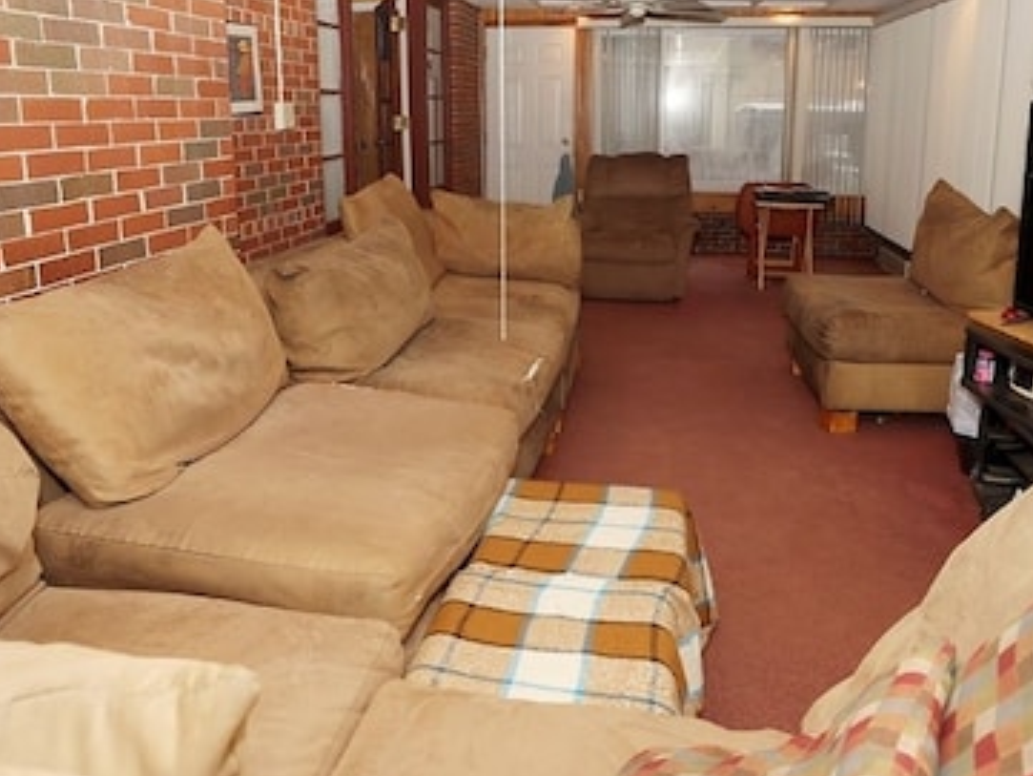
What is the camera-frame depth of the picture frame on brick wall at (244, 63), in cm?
342.6
